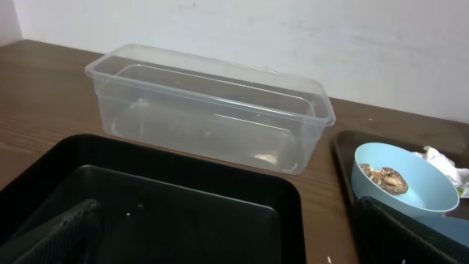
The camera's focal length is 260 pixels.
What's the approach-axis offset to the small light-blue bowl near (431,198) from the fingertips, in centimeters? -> That'd be 18.0 centimeters.
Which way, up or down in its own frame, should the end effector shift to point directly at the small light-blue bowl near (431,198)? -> Move down.
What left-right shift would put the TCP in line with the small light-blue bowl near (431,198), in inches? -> I'd say 10.1 inches to the right.
